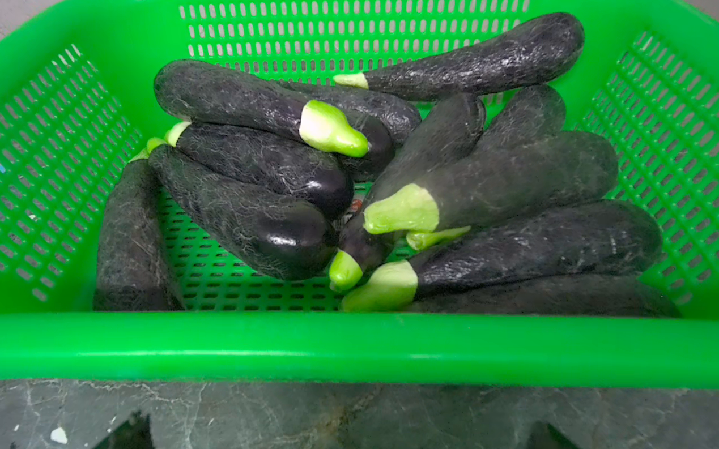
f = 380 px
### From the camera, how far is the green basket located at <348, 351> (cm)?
About 8.9 centimetres

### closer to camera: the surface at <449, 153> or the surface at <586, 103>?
The surface at <449, 153>

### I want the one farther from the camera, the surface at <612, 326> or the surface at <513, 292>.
The surface at <513, 292>

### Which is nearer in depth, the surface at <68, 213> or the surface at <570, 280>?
The surface at <570, 280>

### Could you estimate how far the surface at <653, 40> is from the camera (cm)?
About 22.1 centimetres

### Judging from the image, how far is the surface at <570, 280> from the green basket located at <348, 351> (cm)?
About 12.3 centimetres

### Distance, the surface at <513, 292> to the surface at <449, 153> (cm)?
About 9.3 centimetres

